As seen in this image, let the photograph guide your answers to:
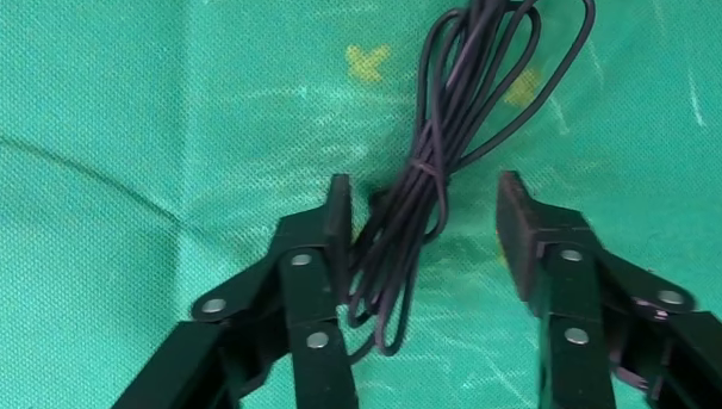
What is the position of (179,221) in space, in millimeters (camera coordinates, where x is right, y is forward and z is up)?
(-57, 169, -5)

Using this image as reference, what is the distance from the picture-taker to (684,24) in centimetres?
18.0

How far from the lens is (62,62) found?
157mm

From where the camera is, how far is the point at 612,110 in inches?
7.18

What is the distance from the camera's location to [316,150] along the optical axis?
17.1 cm

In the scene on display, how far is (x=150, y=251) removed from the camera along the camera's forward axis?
0.17 metres

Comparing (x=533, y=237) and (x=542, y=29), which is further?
(x=542, y=29)

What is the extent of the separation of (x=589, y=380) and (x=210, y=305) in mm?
71

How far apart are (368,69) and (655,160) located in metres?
0.11

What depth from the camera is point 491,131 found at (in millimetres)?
177

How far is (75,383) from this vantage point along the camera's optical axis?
175mm

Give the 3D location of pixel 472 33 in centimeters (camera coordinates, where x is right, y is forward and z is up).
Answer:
(3.5, 15.8, 5.3)

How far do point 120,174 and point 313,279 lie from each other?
88 mm

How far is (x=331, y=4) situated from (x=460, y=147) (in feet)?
0.20

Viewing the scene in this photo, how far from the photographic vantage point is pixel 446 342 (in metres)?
0.19

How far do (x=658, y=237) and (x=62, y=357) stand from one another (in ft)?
0.70

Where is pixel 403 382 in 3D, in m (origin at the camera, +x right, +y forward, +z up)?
(0.016, 0.190, -0.064)

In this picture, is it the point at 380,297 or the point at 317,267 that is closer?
the point at 317,267

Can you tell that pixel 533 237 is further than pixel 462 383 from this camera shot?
No

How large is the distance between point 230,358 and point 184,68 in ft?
0.32

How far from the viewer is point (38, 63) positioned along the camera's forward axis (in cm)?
15.6
